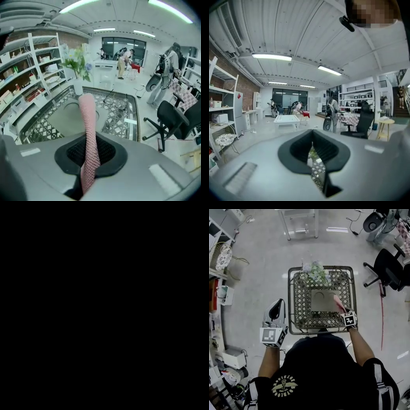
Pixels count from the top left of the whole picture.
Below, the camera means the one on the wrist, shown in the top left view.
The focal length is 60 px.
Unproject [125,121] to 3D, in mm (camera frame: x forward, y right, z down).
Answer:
(297, 131, 112)

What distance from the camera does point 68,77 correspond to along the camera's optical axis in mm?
2354

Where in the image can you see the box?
(70, 118)

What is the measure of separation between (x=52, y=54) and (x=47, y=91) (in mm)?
1624

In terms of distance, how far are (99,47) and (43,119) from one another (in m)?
5.774

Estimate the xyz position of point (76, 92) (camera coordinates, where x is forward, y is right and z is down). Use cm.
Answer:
(42.4, -17.9, -5.9)

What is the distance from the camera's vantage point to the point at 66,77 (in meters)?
2.265

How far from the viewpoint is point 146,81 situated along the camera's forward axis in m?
2.575

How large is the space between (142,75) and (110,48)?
10.173ft

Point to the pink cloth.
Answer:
(88, 126)

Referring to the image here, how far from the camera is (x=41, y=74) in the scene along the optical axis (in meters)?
1.198

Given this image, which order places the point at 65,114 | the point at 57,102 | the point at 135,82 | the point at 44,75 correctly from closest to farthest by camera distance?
the point at 65,114
the point at 57,102
the point at 44,75
the point at 135,82

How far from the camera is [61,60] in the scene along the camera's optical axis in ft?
5.727

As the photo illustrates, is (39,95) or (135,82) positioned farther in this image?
(135,82)

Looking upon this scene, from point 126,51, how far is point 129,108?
8.011 feet

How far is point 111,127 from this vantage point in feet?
0.897

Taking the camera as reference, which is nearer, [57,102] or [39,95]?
[57,102]

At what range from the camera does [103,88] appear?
1886mm

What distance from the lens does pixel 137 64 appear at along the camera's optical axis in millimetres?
4107
